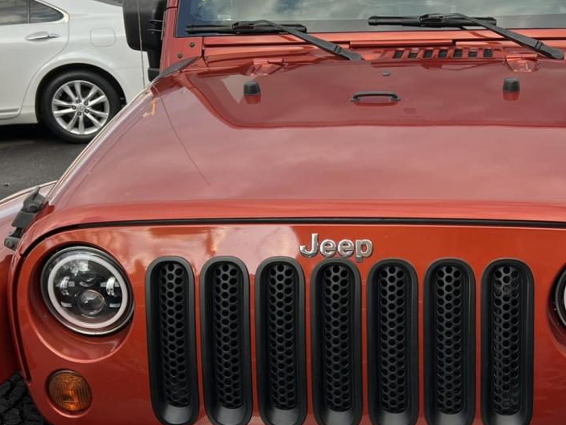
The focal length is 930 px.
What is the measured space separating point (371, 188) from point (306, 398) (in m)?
0.47

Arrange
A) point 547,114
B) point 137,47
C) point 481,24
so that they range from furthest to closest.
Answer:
point 137,47
point 481,24
point 547,114

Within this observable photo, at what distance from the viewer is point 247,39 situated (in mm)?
3311

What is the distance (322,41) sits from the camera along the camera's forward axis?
3.10m

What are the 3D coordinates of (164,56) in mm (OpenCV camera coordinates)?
(-420, -560, 3458)

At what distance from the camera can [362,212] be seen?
1.92 meters

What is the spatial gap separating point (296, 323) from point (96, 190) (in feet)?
1.89

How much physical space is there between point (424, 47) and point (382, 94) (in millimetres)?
649

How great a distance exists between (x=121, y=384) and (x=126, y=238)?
328 mm

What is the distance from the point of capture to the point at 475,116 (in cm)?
236

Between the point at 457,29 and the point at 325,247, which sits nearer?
the point at 325,247

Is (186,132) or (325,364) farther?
(186,132)

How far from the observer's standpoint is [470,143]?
7.14 feet

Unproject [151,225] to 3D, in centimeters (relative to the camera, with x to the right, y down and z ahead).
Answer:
(-27, 3, 202)

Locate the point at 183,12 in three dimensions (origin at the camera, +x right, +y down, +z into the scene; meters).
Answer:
(-0.36, -0.73, 3.49)

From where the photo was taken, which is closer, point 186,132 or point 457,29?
point 186,132

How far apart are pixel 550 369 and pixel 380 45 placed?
5.17 feet

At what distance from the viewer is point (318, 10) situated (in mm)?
3321

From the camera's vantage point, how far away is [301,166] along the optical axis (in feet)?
7.03

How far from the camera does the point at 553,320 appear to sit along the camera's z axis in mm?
1893

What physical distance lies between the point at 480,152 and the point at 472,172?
113 mm

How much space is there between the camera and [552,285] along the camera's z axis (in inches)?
72.8

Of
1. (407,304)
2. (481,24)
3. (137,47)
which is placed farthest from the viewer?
(137,47)
